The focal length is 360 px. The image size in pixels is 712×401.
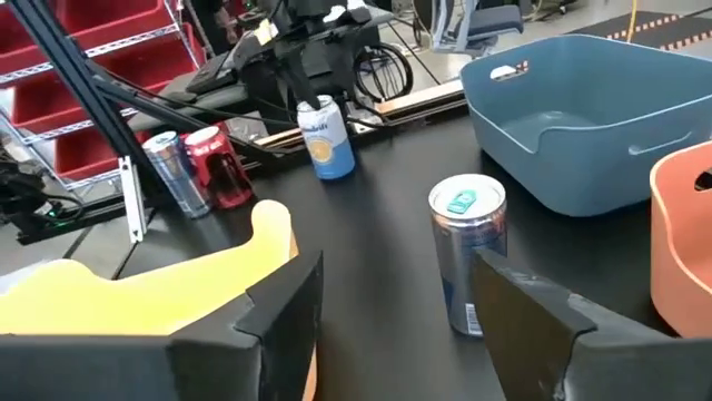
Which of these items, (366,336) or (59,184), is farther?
(59,184)

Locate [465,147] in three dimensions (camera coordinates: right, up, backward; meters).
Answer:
(0.167, 0.087, -0.576)

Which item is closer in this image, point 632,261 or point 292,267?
point 292,267

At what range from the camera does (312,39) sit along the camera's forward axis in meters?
0.45

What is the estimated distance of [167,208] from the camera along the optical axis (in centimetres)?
65.5

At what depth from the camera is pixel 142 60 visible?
7.020ft

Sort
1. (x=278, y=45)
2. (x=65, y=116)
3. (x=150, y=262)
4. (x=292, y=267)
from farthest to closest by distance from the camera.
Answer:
1. (x=65, y=116)
2. (x=150, y=262)
3. (x=278, y=45)
4. (x=292, y=267)

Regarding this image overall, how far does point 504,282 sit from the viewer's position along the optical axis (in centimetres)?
8.3

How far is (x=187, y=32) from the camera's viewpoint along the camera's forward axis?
213.5 centimetres

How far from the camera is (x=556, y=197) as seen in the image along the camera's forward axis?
0.38 m

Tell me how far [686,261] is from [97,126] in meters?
0.78

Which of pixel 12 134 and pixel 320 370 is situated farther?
pixel 12 134

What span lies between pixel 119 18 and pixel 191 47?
0.40 m

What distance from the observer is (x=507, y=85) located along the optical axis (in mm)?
545

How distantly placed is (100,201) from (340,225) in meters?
0.55

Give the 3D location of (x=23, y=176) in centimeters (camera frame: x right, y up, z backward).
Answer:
(-61.1, 4.6, -65.0)

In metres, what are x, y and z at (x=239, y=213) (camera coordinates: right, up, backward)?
(-0.194, -0.018, -0.581)

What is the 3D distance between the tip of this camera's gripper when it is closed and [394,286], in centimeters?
28.2

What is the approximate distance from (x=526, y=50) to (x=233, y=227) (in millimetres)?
509

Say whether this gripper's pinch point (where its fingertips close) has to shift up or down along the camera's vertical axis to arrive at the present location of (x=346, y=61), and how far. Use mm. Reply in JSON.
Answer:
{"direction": "up", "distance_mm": 204}

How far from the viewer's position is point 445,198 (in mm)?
263

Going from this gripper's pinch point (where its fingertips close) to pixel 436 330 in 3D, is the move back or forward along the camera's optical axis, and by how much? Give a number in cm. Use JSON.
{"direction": "forward", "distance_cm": 21.9}

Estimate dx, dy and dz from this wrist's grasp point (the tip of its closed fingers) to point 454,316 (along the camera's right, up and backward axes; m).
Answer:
(0.071, -0.081, -0.205)

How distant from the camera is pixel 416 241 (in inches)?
16.87

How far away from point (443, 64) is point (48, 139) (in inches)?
110.80

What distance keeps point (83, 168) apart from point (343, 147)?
2.54m

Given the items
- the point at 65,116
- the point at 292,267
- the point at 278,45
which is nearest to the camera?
the point at 292,267
